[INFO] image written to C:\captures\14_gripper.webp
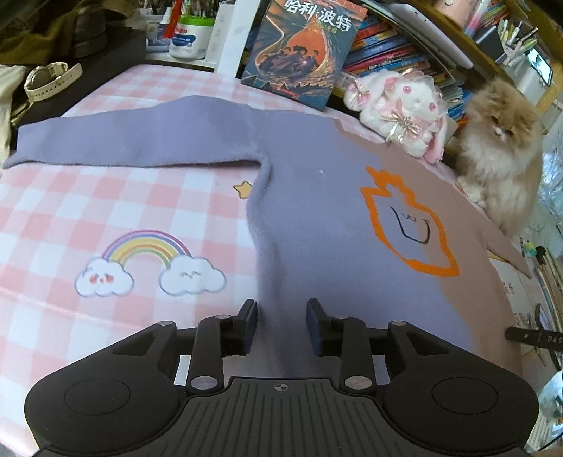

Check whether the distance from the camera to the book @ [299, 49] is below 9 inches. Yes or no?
No
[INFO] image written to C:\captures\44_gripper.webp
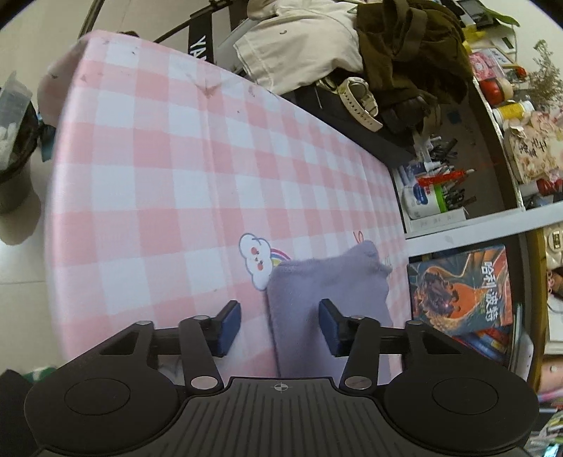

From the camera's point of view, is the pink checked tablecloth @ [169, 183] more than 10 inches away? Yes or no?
No
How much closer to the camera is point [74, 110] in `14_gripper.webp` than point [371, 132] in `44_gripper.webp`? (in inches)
5.8 inches
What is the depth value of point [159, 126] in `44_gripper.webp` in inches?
5.6 inches
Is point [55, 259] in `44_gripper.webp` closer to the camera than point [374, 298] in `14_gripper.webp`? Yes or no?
Yes
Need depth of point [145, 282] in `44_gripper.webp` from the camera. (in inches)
4.8 inches
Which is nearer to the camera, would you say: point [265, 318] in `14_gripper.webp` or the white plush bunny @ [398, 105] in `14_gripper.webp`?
Point [265, 318] in `14_gripper.webp`
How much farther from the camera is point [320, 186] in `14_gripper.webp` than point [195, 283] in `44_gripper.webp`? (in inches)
4.3 inches
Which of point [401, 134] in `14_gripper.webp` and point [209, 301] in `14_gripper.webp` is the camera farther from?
Point [401, 134] in `14_gripper.webp`
